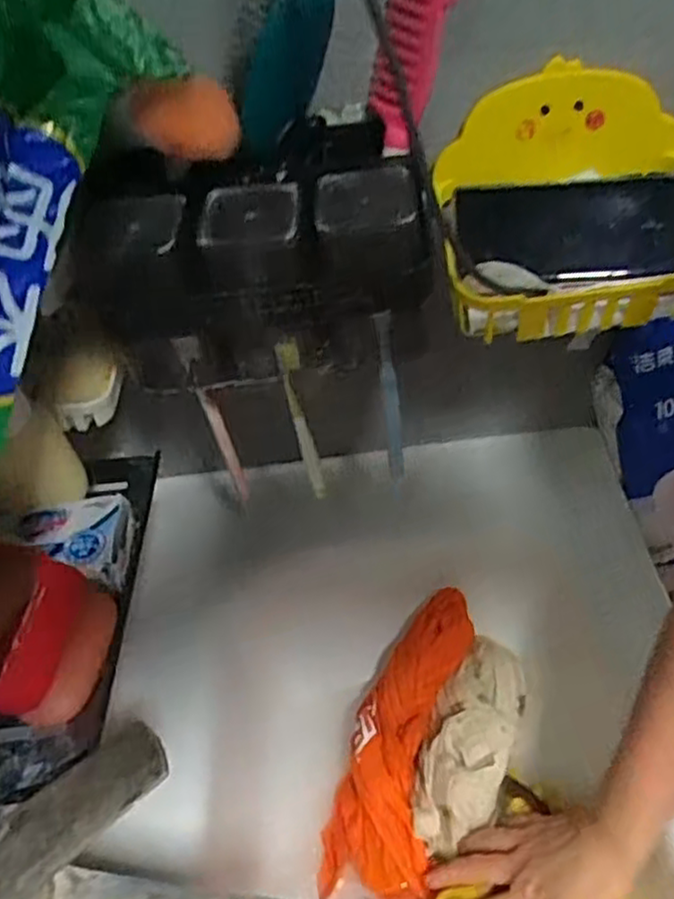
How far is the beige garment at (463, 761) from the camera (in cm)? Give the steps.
Edge pixels: (499, 643), (434, 858)
True span: about 19.1 cm
Span in pixels = sqrt((499 - 434)^2 + (858 - 643)^2) = 225 px
Focal length: about 700 px
Depth = focal length * true span / span in pixels = 700 * 19.1 / 225 = 59.4 cm
